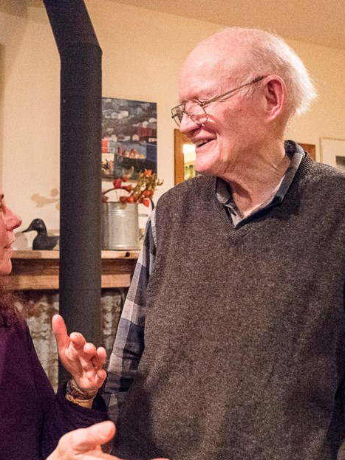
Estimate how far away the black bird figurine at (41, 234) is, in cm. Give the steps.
Edge pixels: (30, 222), (55, 247)
Real span ≈ 14.5 cm
Apparent span = √((55 - 30)² + (247 - 222)²) = 35 px
Focal length ≈ 530 px
Distance = focal length × real span / apparent span = 530 × 14.5 / 35 = 219.6 cm
